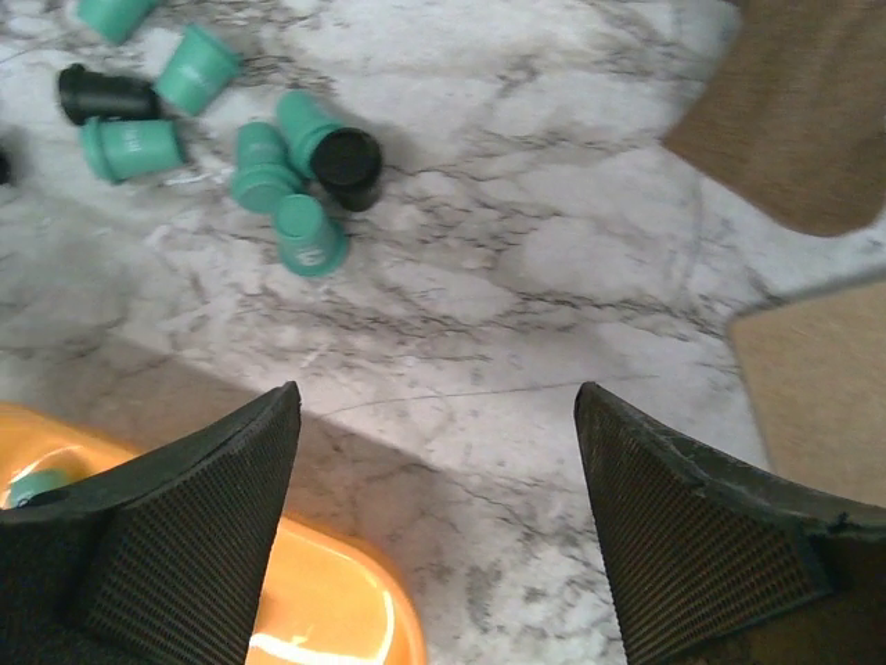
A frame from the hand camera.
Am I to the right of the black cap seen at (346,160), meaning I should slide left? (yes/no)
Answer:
Yes
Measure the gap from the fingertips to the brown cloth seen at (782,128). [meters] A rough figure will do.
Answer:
0.20m.
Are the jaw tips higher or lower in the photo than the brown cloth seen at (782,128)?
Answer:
In the photo, the jaw tips appear lower than the brown cloth seen at (782,128).
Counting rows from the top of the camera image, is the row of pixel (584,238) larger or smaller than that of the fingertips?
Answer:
The row number is smaller for pixel (584,238).
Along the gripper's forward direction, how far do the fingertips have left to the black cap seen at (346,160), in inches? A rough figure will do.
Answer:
6in ahead.
